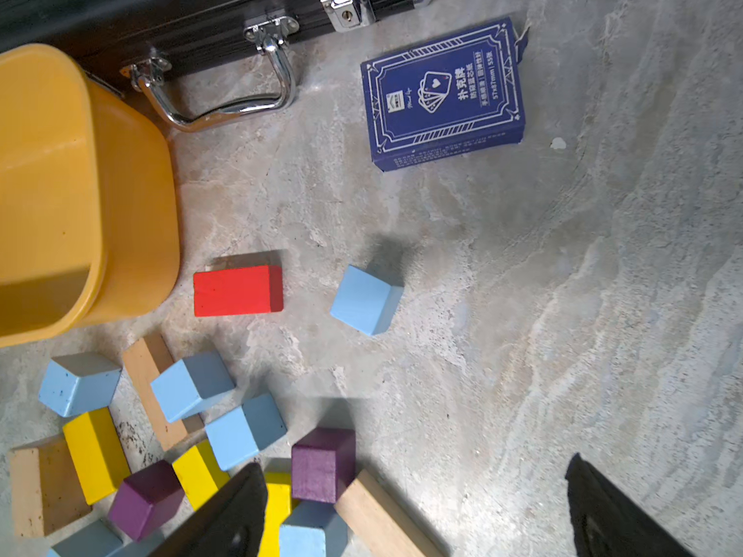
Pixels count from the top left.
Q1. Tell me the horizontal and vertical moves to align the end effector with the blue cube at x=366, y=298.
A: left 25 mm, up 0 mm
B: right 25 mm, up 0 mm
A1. A

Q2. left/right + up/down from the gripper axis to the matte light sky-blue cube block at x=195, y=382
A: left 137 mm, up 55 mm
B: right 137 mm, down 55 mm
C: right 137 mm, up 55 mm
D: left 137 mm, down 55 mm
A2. D

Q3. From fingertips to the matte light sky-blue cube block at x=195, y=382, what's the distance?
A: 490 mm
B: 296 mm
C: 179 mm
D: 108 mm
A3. C

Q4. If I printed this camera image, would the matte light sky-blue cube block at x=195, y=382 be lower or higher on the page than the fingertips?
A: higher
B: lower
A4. A

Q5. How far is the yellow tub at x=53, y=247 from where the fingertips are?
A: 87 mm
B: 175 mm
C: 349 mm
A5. C

